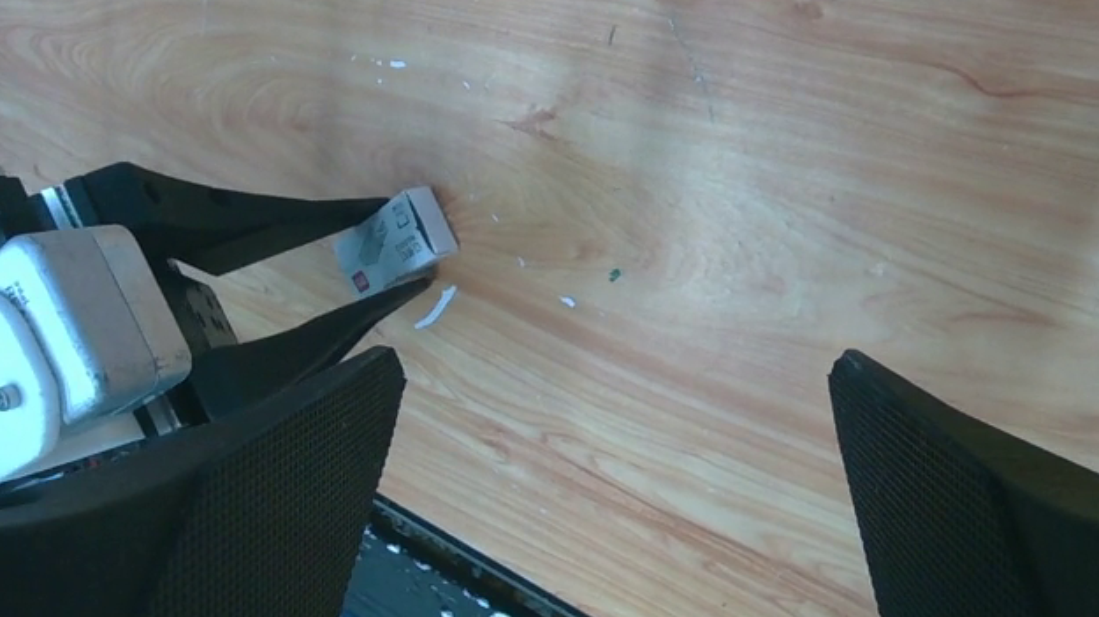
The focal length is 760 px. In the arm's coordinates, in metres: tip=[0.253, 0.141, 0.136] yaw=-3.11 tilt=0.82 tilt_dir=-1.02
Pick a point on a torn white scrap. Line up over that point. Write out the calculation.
Torn white scrap: pixel (445, 296)
Going straight down, the gripper lands at: (797, 266)
Gap right in the picture ~ -0.157 m
Gap up in the picture ~ -0.028 m
Picture right, in the arm's axes = (cos(yaw), sin(yaw)) = (cos(-3.11), sin(-3.11)) = (-1.000, -0.032)
Picture up, in the arm's axes = (-sin(yaw), cos(yaw)) = (0.032, -1.000)
Move = gap right * picture right + gap up * picture up = -0.157 * (-1.000, -0.032) + (-0.028) * (0.032, -1.000) = (0.156, 0.033) m
New position = tip + move = (0.253, 0.141) + (0.156, 0.033) = (0.409, 0.174) m
Distance to move = sqrt(0.156**2 + 0.033**2) = 0.159 m
Lined up already (within 0.02 m)? 0.159 >= 0.02, so no
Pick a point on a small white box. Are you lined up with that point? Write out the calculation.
Small white box: pixel (389, 250)
Going straight down, the gripper lands at: (797, 266)
Gap right in the picture ~ -0.171 m
Gap up in the picture ~ -0.006 m (as if seen from straight overhead; perspective puts the point's pixel above the landing spot)
Picture right, in the arm's axes = (cos(yaw), sin(yaw)) = (cos(-3.11), sin(-3.11)) = (-1.000, -0.032)
Picture up, in the arm's axes = (-sin(yaw), cos(yaw)) = (0.032, -1.000)
Move = gap right * picture right + gap up * picture up = -0.171 * (-1.000, -0.032) + (-0.006) * (0.032, -1.000) = (0.171, 0.011) m
New position = tip + move = (0.253, 0.141) + (0.171, 0.011) = (0.424, 0.152) m
Distance to move = sqrt(0.171**2 + 0.011**2) = 0.171 m
Lined up (within 0.02 m)? 0.171 >= 0.02, so no
